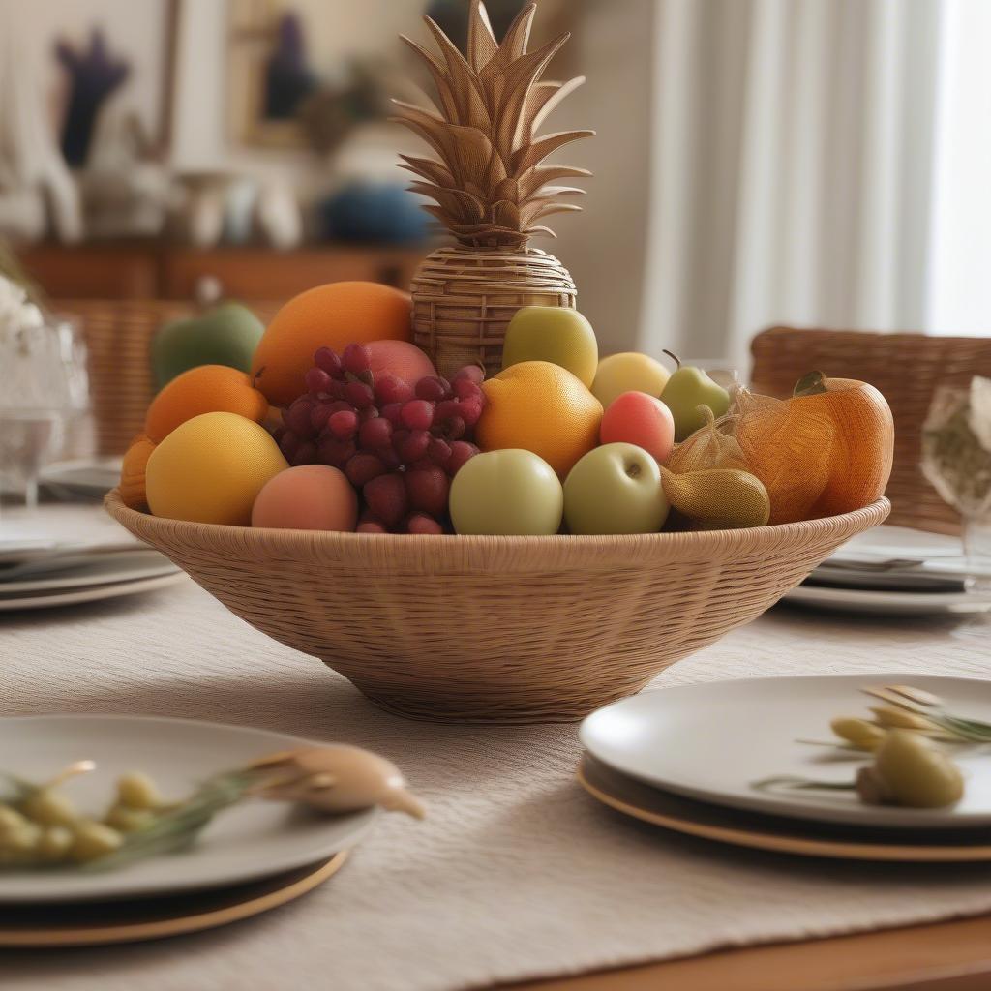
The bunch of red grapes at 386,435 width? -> about 10.1 centimetres
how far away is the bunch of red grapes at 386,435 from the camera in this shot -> about 123.9 centimetres
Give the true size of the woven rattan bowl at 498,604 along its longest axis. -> about 43.3 centimetres
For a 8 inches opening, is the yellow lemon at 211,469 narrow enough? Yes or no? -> yes
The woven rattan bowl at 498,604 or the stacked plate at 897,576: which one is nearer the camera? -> the woven rattan bowl
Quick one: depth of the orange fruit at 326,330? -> about 140.1 centimetres
